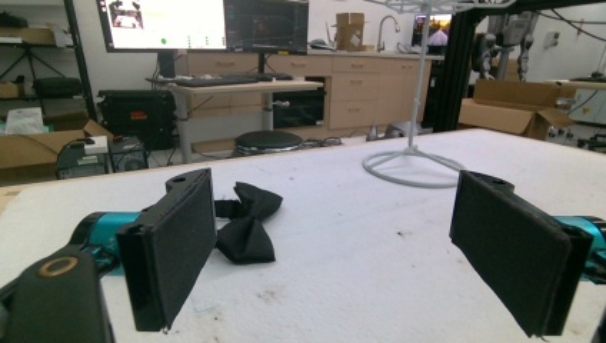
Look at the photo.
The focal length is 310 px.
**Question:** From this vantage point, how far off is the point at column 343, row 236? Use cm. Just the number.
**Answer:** 26

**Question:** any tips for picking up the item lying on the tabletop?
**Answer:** pinch it gently around the middle knot so the fabric doesn't get crushed or creased.

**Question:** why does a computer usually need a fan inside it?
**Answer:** it moves hot air away so parts like the processor don't overheat.

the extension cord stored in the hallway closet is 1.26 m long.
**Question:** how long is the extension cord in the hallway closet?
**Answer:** 1.26 m

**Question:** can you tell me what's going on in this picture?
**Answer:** a gripper's two dark jaws are open over a white tabletop with a black bow tie on it, in a cluttered workspace with monitors, drawers and cardboard boxes behind.

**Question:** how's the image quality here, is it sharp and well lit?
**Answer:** it's brightly lit but a bit soft and grainy.

